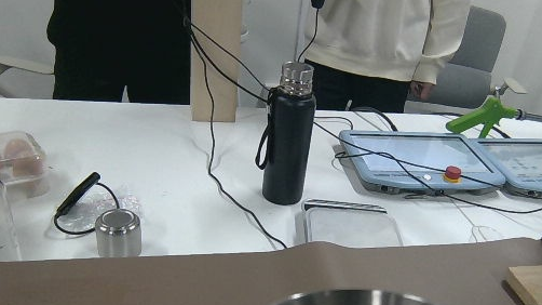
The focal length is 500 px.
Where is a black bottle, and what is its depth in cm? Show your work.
Position in the image: (292, 104)
Opposite edges: (278, 204), (298, 62)
Apparent size = √((298 - 278)² + (204 - 62)²) = 143 px
Real size ≈ 23.1 cm
Depth = focal length · real size / apparent size = 500 · 23.1 / 143 = 80.8 cm
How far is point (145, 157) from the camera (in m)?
0.919
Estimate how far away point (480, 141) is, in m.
1.136
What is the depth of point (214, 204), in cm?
82.0
